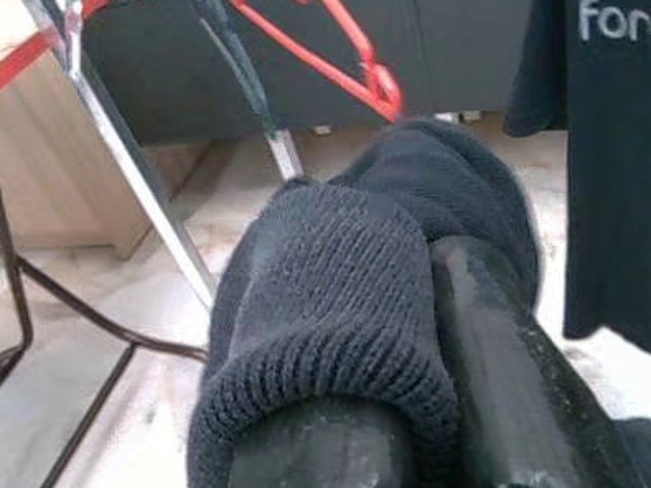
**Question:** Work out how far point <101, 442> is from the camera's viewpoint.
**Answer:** I'd estimate 105.7 cm.

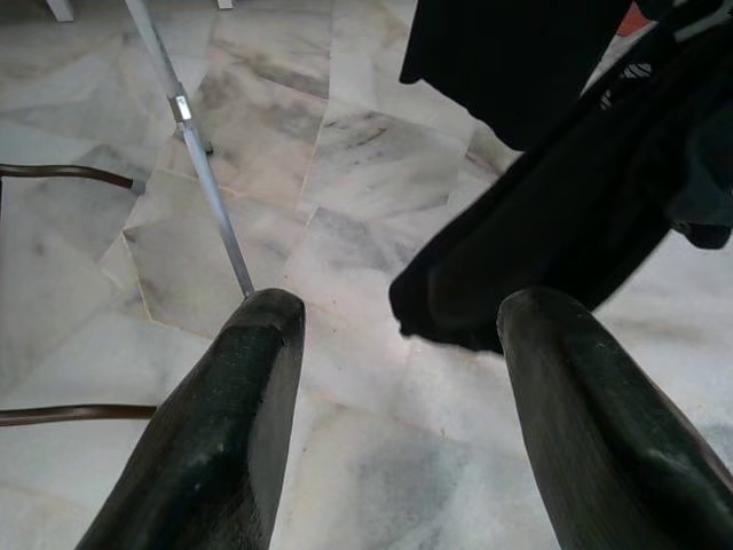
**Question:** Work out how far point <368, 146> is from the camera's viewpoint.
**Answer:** I'd estimate 97.7 cm.

